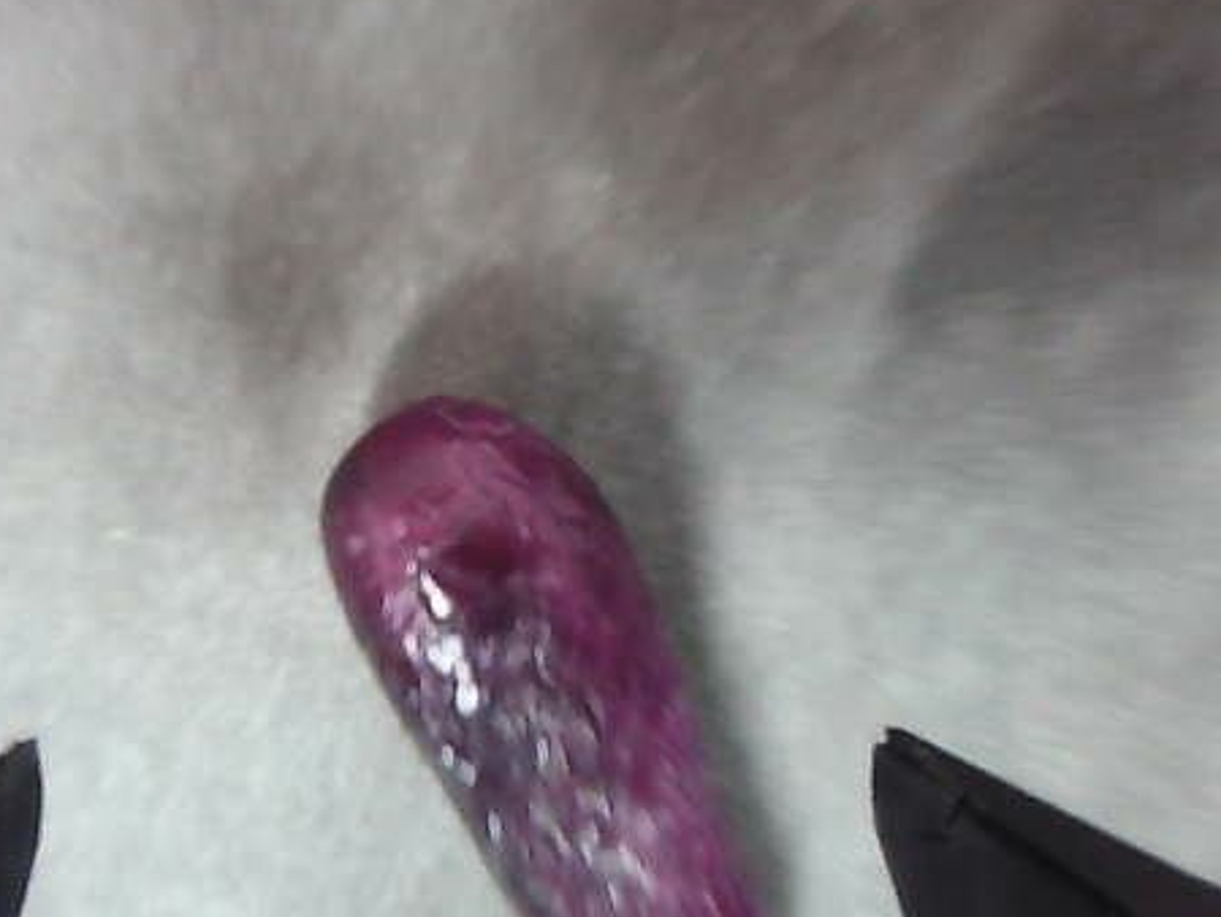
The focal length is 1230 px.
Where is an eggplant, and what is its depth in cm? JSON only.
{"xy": [538, 744], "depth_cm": 16.2}
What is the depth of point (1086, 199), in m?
0.194
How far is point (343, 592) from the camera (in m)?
0.164
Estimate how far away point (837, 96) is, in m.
0.185
